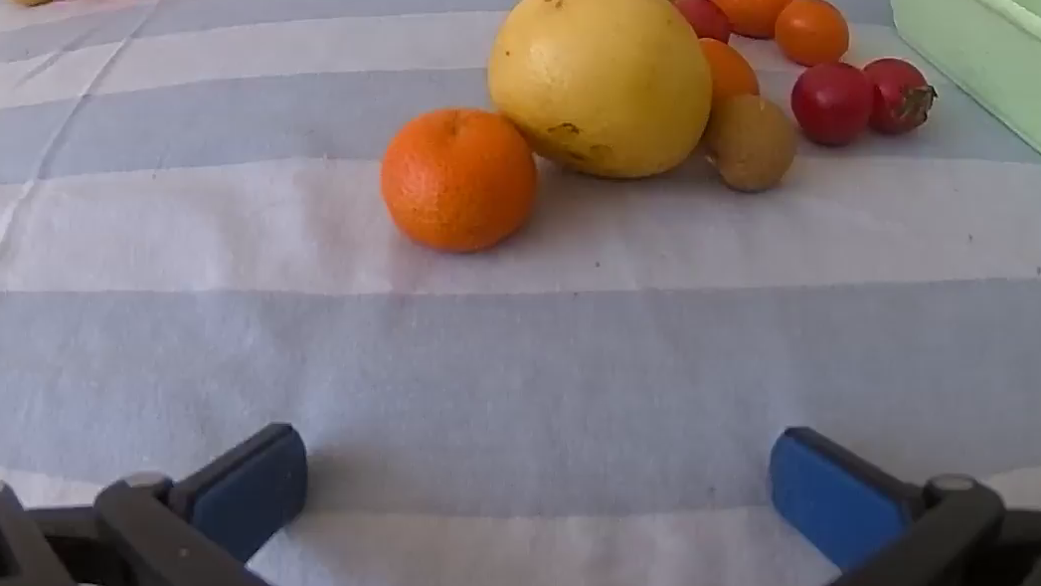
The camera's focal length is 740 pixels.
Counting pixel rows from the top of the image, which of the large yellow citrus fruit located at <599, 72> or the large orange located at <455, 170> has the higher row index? The large orange
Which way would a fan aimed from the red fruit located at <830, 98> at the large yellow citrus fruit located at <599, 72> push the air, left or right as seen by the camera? Left
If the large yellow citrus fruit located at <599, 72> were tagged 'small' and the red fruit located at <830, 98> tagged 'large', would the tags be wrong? Yes
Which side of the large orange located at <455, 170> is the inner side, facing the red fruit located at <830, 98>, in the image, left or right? Right
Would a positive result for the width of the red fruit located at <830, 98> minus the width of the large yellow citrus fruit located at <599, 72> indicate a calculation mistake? Yes
